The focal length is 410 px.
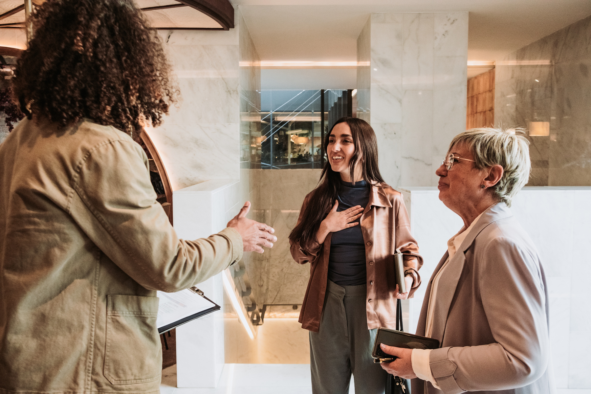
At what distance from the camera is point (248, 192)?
509 cm

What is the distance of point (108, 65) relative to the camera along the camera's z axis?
93 cm

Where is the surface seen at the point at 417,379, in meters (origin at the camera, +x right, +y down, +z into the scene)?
(0.40, 0.59, 1.33)

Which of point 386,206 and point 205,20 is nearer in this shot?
point 386,206

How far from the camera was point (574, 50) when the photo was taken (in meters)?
4.66

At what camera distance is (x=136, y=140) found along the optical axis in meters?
4.13

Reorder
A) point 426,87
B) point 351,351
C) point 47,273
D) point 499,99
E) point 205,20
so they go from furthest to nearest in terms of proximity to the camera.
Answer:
point 499,99 → point 426,87 → point 205,20 → point 351,351 → point 47,273

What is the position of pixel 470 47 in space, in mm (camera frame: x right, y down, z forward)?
(2463, -2094, 5742)

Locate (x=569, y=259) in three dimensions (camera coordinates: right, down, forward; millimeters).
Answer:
(1933, 444, 2887)

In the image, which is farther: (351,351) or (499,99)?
(499,99)

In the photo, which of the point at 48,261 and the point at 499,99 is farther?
the point at 499,99

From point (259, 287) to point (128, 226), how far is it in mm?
6172

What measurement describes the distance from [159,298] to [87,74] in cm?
72

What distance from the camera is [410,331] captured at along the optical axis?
9.12ft

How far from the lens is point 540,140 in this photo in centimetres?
536

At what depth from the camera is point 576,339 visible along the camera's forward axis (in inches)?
116

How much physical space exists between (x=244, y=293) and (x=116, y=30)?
417cm

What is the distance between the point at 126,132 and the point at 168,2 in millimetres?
2424

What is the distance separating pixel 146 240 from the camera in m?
0.90

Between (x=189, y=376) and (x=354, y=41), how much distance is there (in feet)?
14.5

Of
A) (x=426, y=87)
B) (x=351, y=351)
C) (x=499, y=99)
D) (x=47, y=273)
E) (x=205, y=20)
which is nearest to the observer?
(x=47, y=273)

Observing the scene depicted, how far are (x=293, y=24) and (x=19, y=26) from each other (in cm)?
263

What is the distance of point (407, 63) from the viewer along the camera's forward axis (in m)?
4.20
